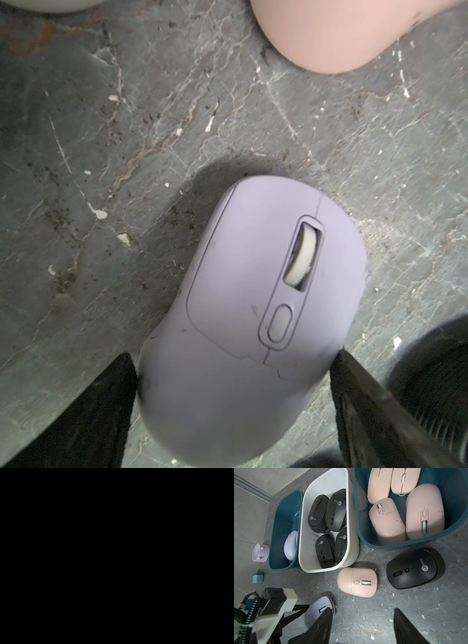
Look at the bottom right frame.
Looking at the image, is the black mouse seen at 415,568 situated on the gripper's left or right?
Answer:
right
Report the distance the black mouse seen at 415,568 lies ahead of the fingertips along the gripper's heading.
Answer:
7.9 cm
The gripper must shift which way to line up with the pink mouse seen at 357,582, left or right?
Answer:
left
